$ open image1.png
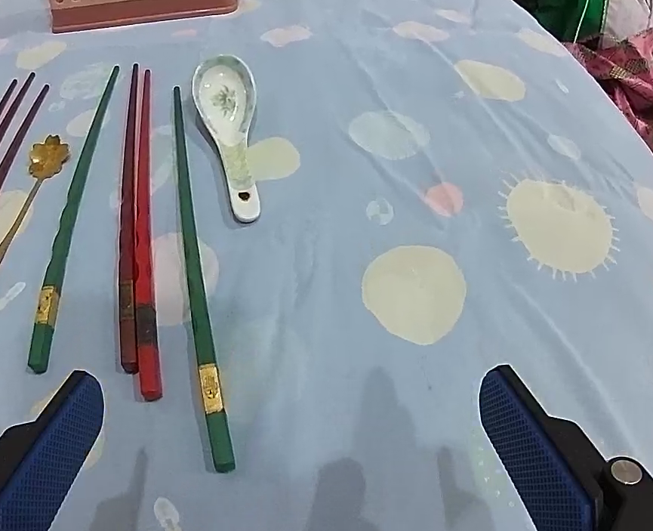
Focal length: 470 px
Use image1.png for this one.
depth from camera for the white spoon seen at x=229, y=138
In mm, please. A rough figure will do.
248 millimeters
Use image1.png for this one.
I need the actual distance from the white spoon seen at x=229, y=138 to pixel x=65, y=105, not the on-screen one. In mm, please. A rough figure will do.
137 millimeters
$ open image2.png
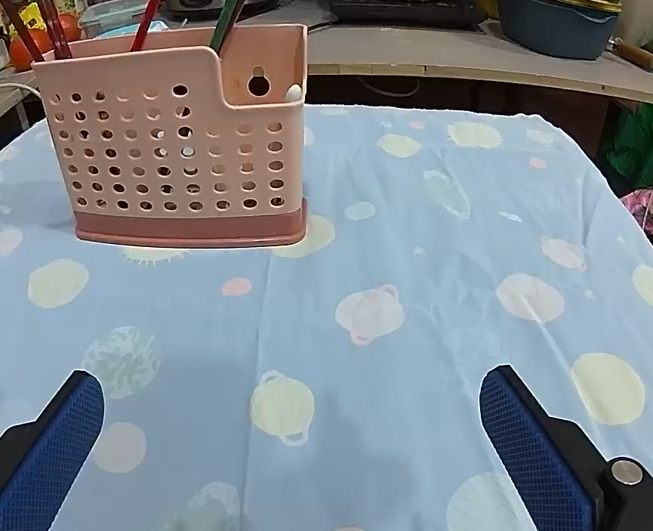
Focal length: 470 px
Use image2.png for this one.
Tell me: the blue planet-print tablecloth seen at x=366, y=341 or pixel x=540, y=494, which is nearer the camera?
pixel x=540, y=494
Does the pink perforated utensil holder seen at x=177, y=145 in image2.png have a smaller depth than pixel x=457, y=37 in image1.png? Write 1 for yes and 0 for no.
1
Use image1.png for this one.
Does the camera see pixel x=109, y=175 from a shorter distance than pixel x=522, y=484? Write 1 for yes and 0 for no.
0
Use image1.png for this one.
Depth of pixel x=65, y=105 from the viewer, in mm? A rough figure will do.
276 millimeters
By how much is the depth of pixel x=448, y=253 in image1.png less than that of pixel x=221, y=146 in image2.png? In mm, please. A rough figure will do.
79 millimeters
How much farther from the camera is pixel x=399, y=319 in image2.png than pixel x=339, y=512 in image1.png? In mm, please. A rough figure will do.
143 millimeters
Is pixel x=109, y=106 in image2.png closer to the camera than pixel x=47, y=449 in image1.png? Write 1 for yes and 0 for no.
0
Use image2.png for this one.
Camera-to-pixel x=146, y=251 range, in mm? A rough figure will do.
326 millimeters
